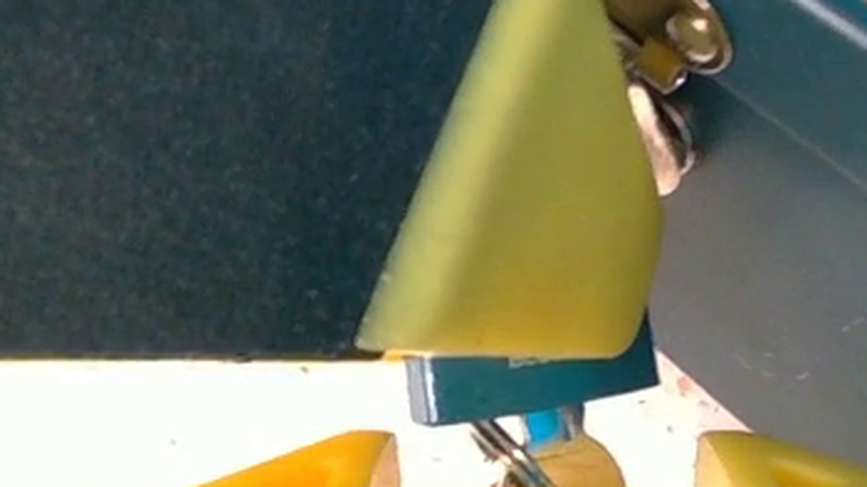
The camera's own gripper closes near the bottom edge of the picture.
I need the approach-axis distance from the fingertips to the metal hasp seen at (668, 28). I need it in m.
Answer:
0.023
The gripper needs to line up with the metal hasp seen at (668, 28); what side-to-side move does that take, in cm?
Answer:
1.2 to the right
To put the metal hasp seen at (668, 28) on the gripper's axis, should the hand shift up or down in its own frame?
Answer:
up
